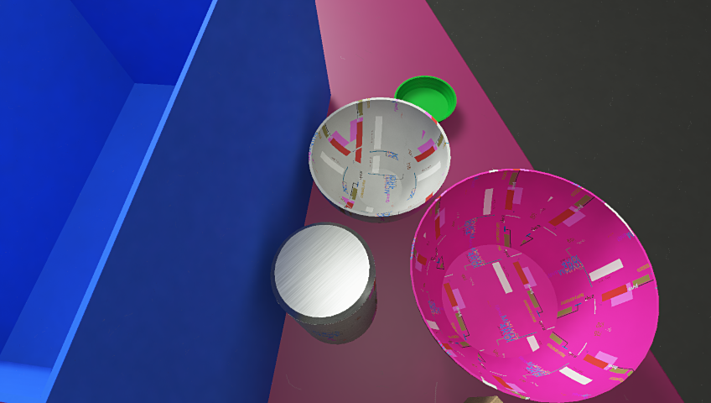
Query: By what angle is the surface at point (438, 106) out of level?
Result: 0°
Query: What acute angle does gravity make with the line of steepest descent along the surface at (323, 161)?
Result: 23°
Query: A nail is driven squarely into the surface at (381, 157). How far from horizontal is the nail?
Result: 46°
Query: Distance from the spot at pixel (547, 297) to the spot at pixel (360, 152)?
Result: 22.8 centimetres
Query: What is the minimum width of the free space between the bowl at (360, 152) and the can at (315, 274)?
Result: 2.7 centimetres
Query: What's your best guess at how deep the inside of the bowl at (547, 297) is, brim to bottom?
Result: 8.5 centimetres
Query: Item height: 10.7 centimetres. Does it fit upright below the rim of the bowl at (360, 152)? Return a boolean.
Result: false
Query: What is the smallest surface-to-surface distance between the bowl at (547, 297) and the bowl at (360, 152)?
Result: 1.2 centimetres
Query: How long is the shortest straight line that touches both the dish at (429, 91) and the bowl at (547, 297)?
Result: 12.5 centimetres
